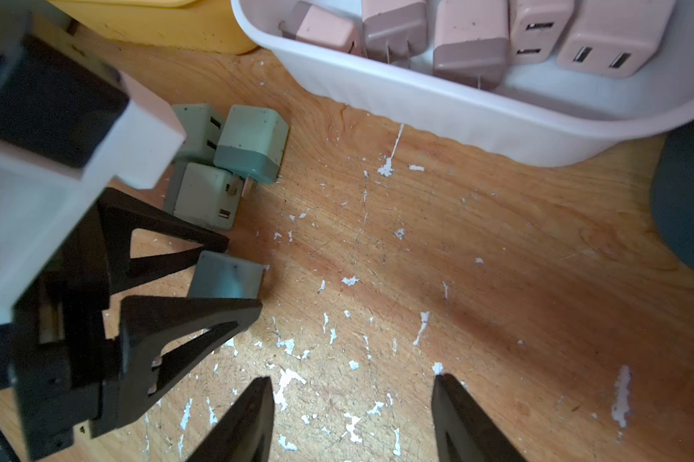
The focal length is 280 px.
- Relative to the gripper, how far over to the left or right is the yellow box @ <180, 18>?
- 0.127 metres to the left
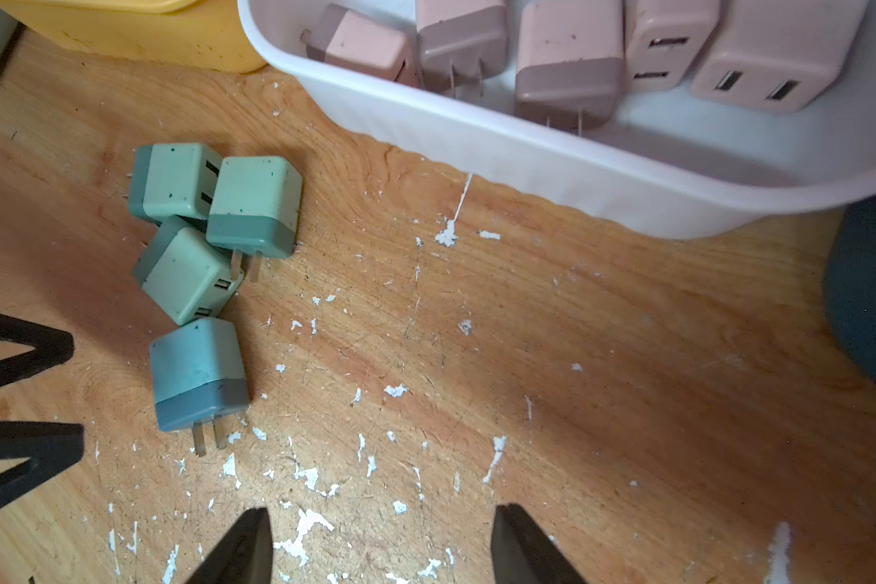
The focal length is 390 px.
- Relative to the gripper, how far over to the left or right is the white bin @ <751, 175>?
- 0.153 metres to the right
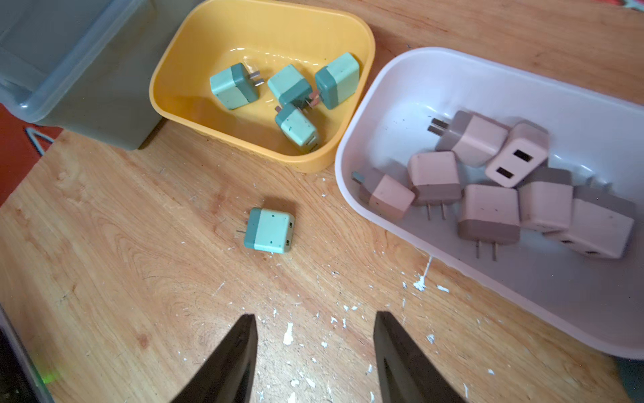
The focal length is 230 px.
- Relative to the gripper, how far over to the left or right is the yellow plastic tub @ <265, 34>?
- 0.070 metres to the left
